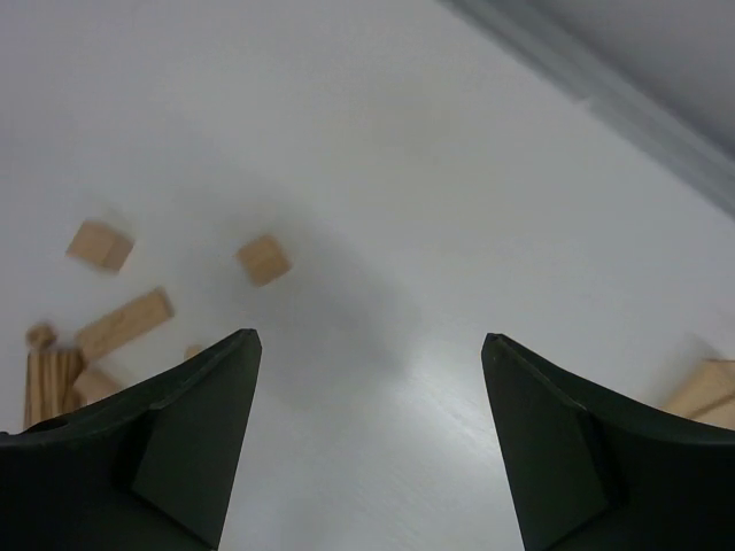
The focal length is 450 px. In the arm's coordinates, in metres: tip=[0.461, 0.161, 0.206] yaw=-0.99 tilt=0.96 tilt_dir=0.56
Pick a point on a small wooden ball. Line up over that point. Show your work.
Small wooden ball: pixel (41, 335)
Spot straight below the gripper: (363, 336)
Gap right in the picture ≈ -0.253 m
Gap up in the picture ≈ 0.002 m
Picture right, in the arm's axes = (cos(yaw), sin(yaw)) = (cos(-0.99), sin(-0.99)) = (0.549, -0.836)
Picture up, in the arm's axes = (-sin(yaw), cos(yaw)) = (0.836, 0.549)
Move = gap right × picture right + gap up × picture up = -0.253 × (0.549, -0.836) + 0.002 × (0.836, 0.549) = (-0.137, 0.213) m
Goal = tip + move = (0.461, 0.161) + (-0.137, 0.213) = (0.324, 0.374) m
Length of the move = √((-0.137)² + 0.213²) = 0.253 m
Lined up before the move (within 0.02 m)? 0.253 ≥ 0.02, so no
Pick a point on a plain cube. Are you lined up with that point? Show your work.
Plain cube: pixel (98, 246)
Spot straight below the gripper: (363, 336)
Gap right in the picture ≈ -0.205 m
Gap up in the picture ≈ 0.071 m
Picture right, in the arm's axes = (cos(yaw), sin(yaw)) = (cos(-0.99), sin(-0.99)) = (0.549, -0.836)
Picture up, in the arm's axes = (-sin(yaw), cos(yaw)) = (0.836, 0.549)
Move = gap right × picture right + gap up × picture up = -0.205 × (0.549, -0.836) + 0.071 × (0.836, 0.549) = (-0.053, 0.210) m
Goal = tip + move = (0.461, 0.161) + (-0.053, 0.210) = (0.408, 0.371) m
Length of the move = √((-0.053)² + 0.210²) = 0.217 m
Lined up (within 0.02 m)? 0.217 ≥ 0.02, so no
